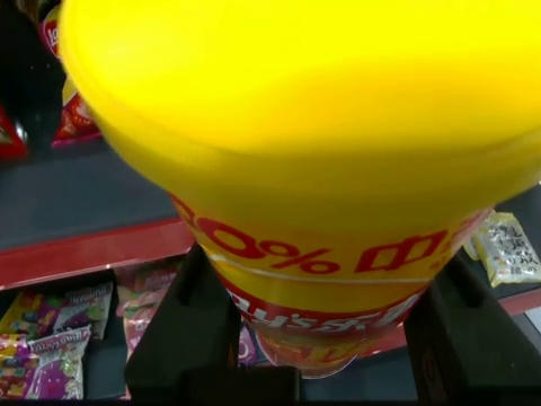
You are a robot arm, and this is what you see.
Check: point (x=11, y=53) nearer than 100 centimeters to camera?
Answer:
Yep.
From the camera's point of view, which is nearer: point (x=441, y=291) or point (x=3, y=315)?
Answer:
Point (x=441, y=291).
Depth reading at point (x=537, y=325)?
Answer:
About 123.2 centimeters.
how about point (x=158, y=226), is it farther than 20 centimeters from the camera
Answer:
Yep.
Estimate the distance between the camera and point (x=195, y=318).
Answer:
About 7.7 centimeters.
